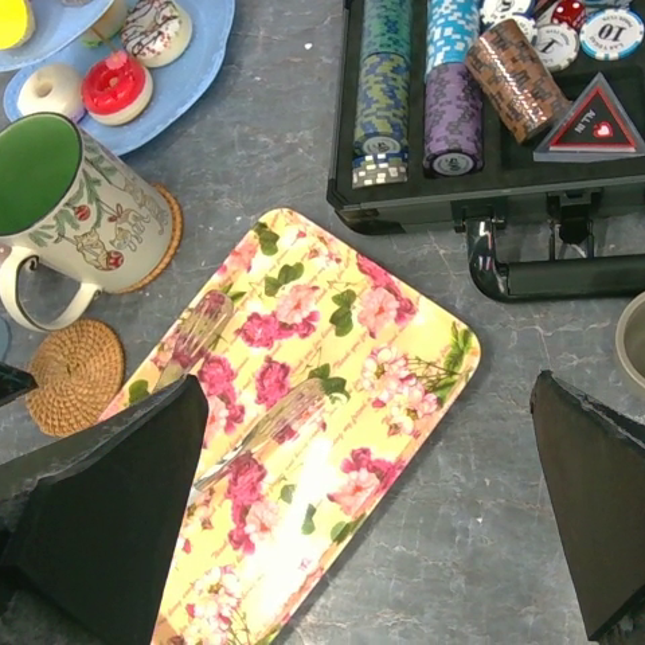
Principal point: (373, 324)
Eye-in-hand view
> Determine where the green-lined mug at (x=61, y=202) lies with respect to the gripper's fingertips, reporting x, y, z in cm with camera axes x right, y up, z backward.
(-21.0, 10.0, -24.2)
